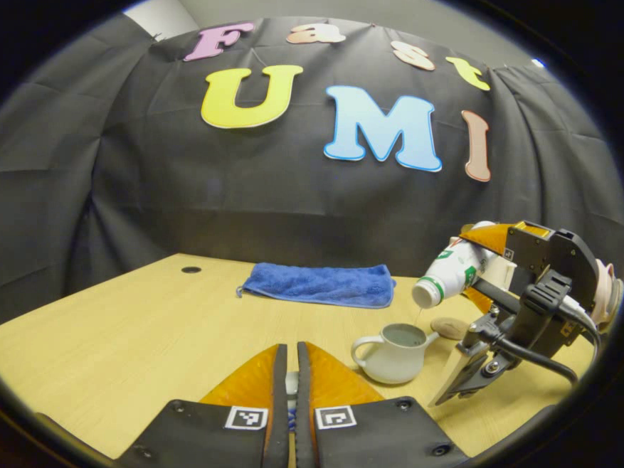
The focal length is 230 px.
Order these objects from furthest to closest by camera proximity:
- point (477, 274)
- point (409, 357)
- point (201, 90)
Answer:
point (201, 90) → point (477, 274) → point (409, 357)

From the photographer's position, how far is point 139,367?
174mm

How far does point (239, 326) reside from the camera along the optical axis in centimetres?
33.8

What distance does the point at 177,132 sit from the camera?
0.617 m

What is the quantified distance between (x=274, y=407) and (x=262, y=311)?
1.225 feet

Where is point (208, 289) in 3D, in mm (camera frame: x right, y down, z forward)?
(-236, 144, 477)

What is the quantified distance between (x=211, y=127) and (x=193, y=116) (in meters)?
0.095

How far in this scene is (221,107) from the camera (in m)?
0.617

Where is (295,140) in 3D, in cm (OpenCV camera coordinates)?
(-4.6, -33.3, 66.5)

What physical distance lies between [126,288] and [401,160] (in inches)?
34.29

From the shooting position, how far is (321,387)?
74 mm

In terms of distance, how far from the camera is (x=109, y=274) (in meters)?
0.607

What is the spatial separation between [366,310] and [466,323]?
0.240 meters

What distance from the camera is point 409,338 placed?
244mm

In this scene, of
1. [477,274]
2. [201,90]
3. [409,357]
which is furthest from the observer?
[201,90]

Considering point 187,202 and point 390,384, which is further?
point 187,202

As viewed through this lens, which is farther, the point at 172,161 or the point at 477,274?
the point at 172,161

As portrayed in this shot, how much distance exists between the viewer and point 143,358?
0.638 ft

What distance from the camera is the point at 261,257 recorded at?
0.733 m

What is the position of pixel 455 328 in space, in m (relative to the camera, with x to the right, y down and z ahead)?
(0.298, 0.209, 0.363)

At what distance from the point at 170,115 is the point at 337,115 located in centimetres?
58.4

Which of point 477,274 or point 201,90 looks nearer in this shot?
point 477,274

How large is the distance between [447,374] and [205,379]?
326mm
